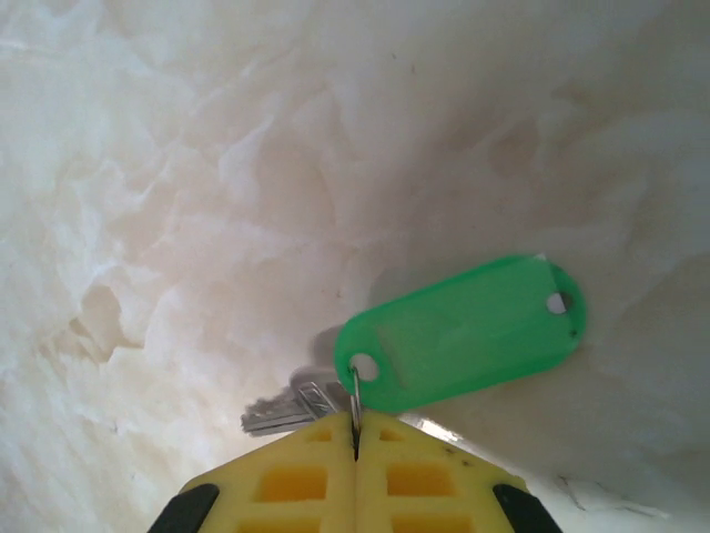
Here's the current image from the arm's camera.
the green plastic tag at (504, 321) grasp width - 0.9 inches
